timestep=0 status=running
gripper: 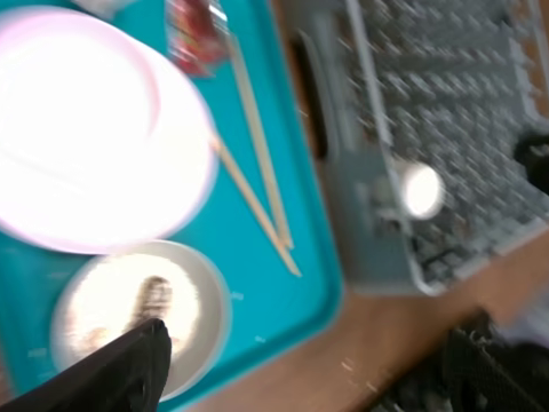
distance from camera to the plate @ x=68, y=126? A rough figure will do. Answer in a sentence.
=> Seen from the camera, the plate @ x=68, y=126 lies at a depth of 0.29 m.
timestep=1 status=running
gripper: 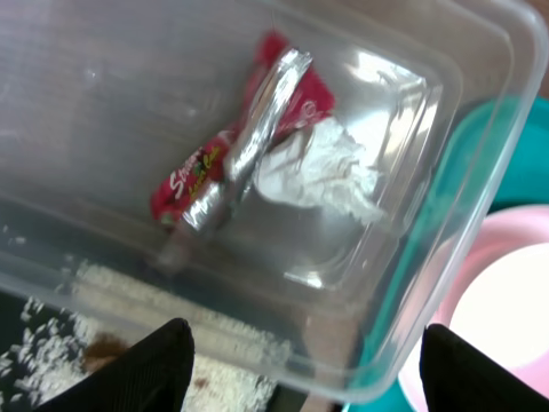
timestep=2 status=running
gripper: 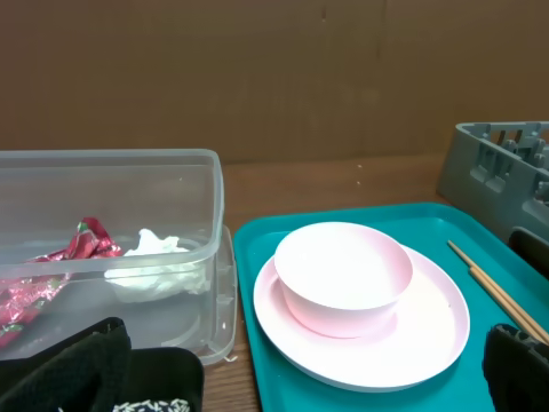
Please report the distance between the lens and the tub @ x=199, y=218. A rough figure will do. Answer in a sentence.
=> The range from the camera to the tub @ x=199, y=218 is 0.42 m.
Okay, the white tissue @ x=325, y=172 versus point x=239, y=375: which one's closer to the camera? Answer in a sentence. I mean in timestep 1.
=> In the depth comparison of the white tissue @ x=325, y=172 and point x=239, y=375, the closer one is the white tissue @ x=325, y=172.
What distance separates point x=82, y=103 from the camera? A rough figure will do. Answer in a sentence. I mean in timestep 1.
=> Relative to the camera, point x=82, y=103 sits at a depth of 0.25 m.
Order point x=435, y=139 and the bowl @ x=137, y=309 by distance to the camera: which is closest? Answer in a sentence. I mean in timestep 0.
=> Comparing point x=435, y=139 with the bowl @ x=137, y=309, the nearer to the camera is the bowl @ x=137, y=309.
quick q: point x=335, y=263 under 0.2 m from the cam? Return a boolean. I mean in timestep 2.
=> false
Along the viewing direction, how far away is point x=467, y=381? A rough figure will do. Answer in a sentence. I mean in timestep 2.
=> Point x=467, y=381 is at a depth of 0.27 m.
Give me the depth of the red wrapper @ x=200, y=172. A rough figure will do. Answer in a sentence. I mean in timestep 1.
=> The red wrapper @ x=200, y=172 has a depth from the camera of 0.22 m.
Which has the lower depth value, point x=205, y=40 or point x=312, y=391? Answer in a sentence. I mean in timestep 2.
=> Between point x=205, y=40 and point x=312, y=391, the one closer to the camera is point x=312, y=391.
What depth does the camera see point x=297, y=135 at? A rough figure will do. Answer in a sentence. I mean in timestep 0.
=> The distance between the lens and point x=297, y=135 is 0.43 m.
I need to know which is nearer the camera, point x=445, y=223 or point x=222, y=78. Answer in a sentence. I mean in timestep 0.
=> Weighing point x=445, y=223 against point x=222, y=78 for camera distance, the nearer is point x=222, y=78.
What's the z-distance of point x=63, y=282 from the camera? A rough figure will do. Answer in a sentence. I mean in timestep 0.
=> The distance between the lens and point x=63, y=282 is 0.30 m.
